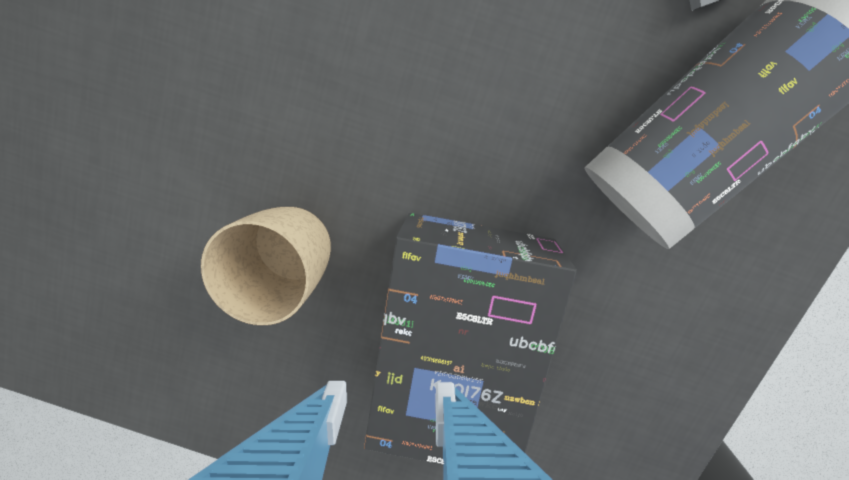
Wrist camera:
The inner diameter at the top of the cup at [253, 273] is 2 inches.
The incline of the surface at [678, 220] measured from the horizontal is 22°.
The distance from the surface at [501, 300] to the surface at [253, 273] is 6 inches.
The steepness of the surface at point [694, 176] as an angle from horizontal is 3°.
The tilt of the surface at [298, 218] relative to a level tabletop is 86°.
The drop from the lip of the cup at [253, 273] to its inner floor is 2 inches.
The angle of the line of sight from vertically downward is 17°.
